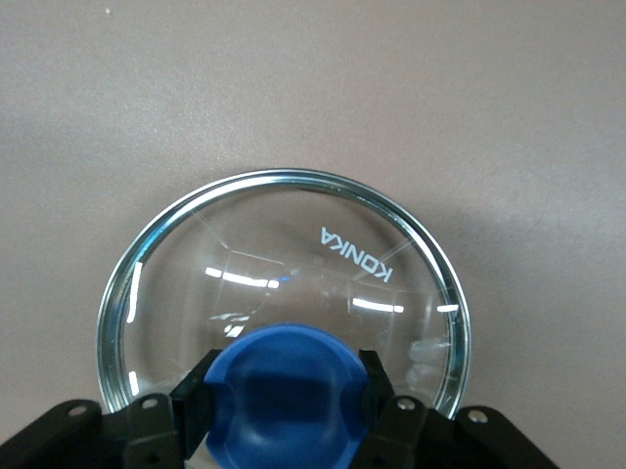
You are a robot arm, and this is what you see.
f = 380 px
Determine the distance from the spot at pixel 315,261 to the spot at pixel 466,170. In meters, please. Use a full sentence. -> Taking depth into account, the spot at pixel 315,261 and the spot at pixel 466,170 are 0.090 meters apart.
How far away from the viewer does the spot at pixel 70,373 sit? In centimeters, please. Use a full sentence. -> From the viewpoint of this photo, the spot at pixel 70,373 is 19.8 centimeters away.
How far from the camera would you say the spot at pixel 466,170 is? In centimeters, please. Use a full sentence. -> The distance from the camera to the spot at pixel 466,170 is 19.1 centimeters.
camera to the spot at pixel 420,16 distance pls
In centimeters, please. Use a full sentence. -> The range from the camera to the spot at pixel 420,16 is 18.0 centimeters.
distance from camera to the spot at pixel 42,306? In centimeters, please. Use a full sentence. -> From the viewpoint of this photo, the spot at pixel 42,306 is 19.2 centimeters away.
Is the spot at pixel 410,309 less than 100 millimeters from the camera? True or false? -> False.
